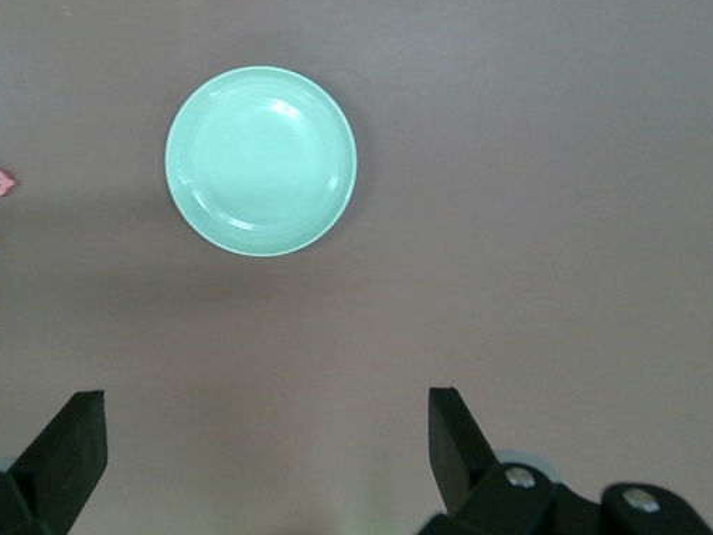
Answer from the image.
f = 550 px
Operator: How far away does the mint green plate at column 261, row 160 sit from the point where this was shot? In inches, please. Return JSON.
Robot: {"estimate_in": 23}
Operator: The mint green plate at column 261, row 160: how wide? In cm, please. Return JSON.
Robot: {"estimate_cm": 20}
